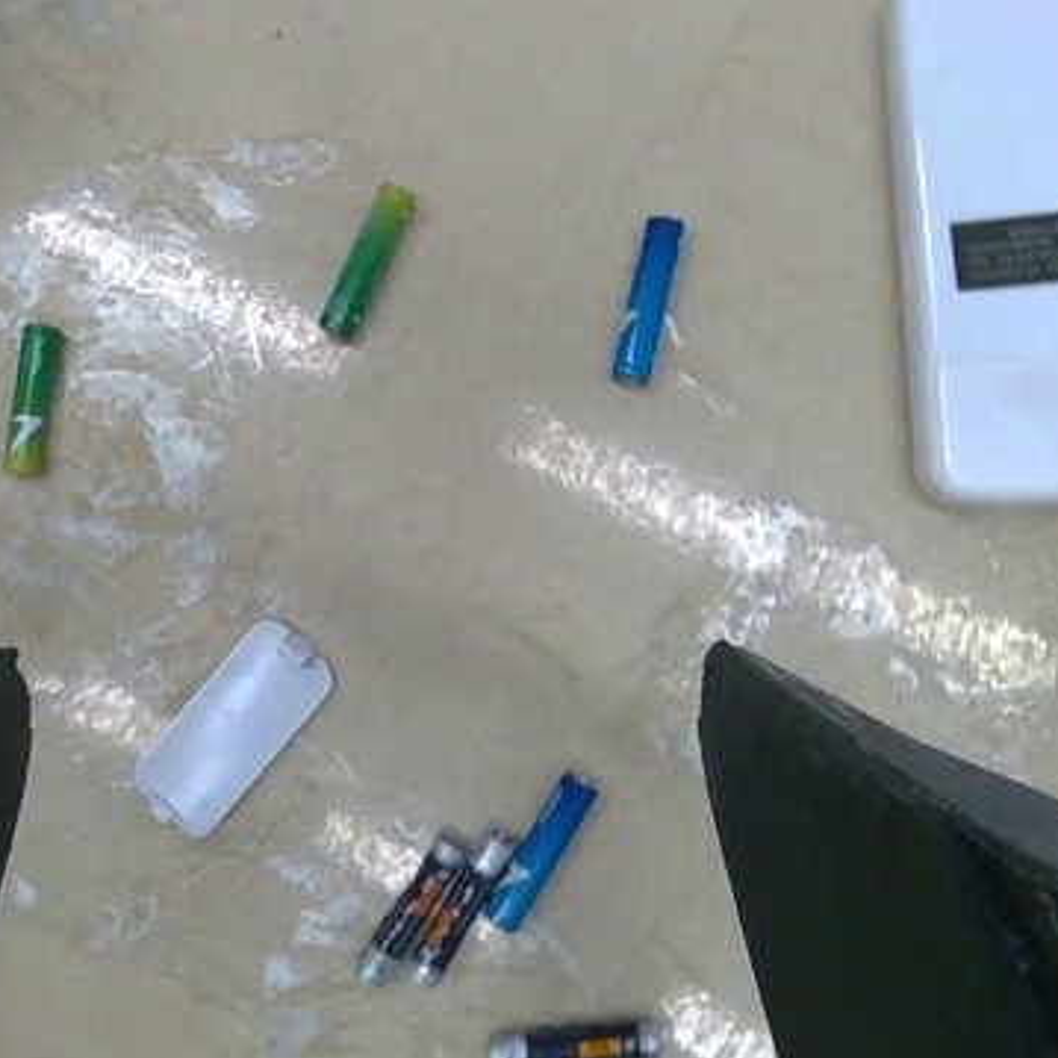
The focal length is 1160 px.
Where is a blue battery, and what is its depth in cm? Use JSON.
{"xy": [567, 803], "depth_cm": 29.3}
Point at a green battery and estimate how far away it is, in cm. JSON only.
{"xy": [390, 213], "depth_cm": 31.0}
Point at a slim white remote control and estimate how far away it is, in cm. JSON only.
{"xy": [1032, 310], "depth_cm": 27.1}
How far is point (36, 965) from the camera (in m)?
0.323
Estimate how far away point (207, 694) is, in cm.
31.6
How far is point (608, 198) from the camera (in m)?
0.309
